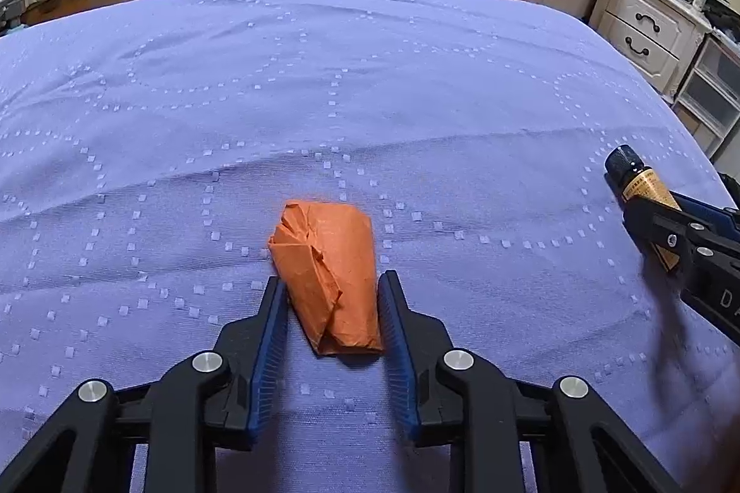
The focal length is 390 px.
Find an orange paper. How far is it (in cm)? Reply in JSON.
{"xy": [320, 245], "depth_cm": 12.2}
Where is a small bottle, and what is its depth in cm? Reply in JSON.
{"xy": [633, 179], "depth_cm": 14.9}
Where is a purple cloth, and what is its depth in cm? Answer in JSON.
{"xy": [67, 208], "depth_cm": 14.4}
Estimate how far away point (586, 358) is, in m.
0.111
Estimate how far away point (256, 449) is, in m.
0.094
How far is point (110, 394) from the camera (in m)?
0.063
